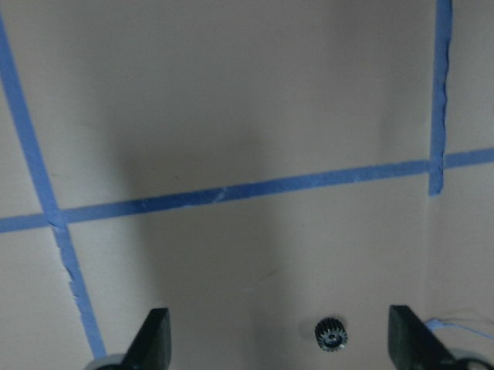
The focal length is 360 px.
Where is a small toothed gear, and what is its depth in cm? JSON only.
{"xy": [332, 337], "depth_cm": 26.3}
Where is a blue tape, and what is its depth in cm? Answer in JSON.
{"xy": [16, 100], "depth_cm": 20.3}
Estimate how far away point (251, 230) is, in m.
0.24
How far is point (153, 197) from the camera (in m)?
0.23
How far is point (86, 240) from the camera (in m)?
0.23
